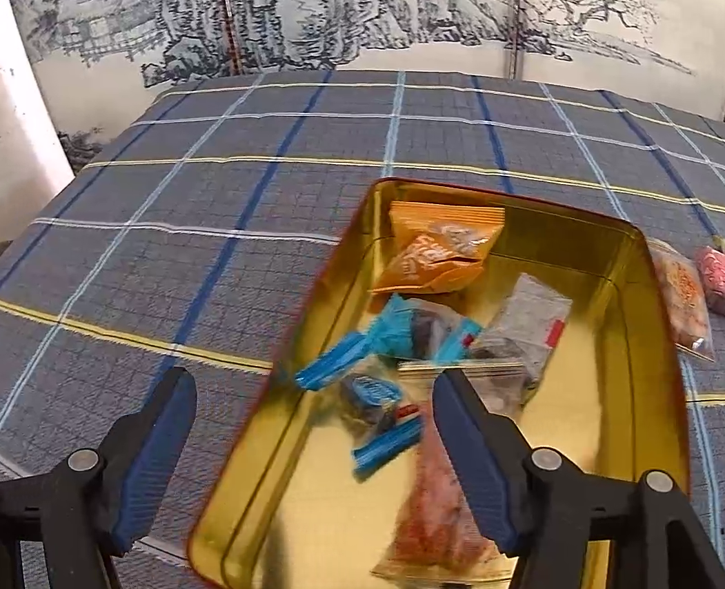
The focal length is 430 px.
<question>Which sits further from the lens, the spot at (130,112) or the spot at (292,347)?</question>
<answer>the spot at (130,112)</answer>
<question>Ranking the spot at (183,221) and the spot at (94,307) by distance from the camera, which comes out farther?</question>
<answer>the spot at (183,221)</answer>
<question>Now determine: the spot at (277,370) or the spot at (630,381), which is farther from the camera?</question>
<answer>the spot at (630,381)</answer>
